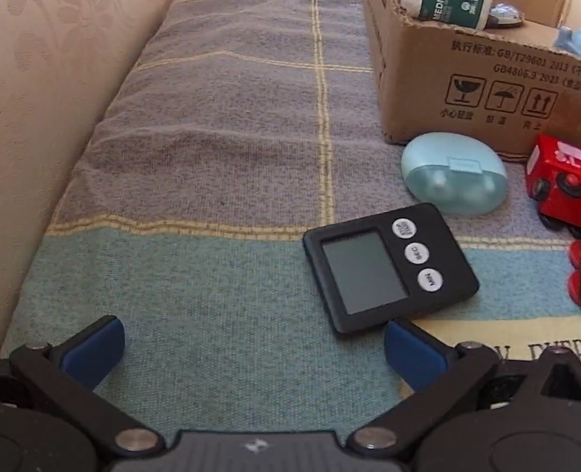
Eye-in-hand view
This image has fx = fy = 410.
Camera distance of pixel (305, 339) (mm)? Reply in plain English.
The distance between the lens and pixel (305, 339) is 158 millimeters.

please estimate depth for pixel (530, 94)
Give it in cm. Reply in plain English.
The camera is separated from pixel (530, 94) by 18.3 centimeters.

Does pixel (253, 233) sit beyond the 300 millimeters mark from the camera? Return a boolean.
false

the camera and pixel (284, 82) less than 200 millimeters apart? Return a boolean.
false

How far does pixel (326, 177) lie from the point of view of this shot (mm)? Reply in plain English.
Pixel (326, 177) has a depth from the camera of 211 millimeters.

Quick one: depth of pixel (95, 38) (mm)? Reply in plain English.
Pixel (95, 38) sits 232 millimeters from the camera.

